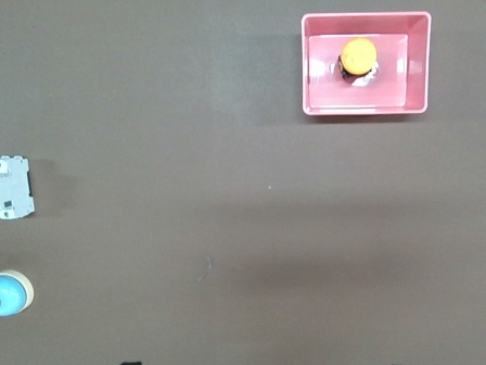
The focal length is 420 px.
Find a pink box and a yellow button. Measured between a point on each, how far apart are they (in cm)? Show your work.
Pink box: at (396, 90), depth ≈ 54.5 cm
Yellow button: at (357, 58), depth ≈ 45.9 cm
Gap across the image ≈ 6.3 cm
Depth gap = 54.5 - 45.9 = 8.6 cm
Straight-line distance = √(gap across the image² + depth gap²) = √(6.3² + 8.6²) = 10.7 cm
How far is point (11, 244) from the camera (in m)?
0.594
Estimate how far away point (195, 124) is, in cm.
55.6
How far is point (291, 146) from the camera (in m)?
0.562
